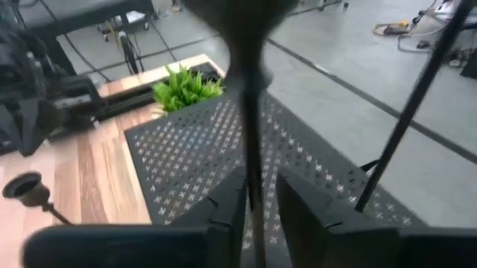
up-down alignment to the black candle stick holder at (25, 189), tool frame - down by 8 cm
required lateral move for the black candle stick holder at (25, 189) - left
remaining stroke from the jaw tips to the black candle stick holder at (25, 189) - 11 cm
